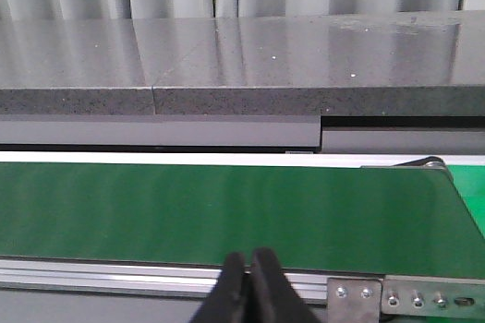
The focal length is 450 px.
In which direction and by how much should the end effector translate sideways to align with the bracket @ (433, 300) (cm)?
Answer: Right by 11.1cm.
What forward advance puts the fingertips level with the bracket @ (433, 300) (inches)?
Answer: Around 5.4in.
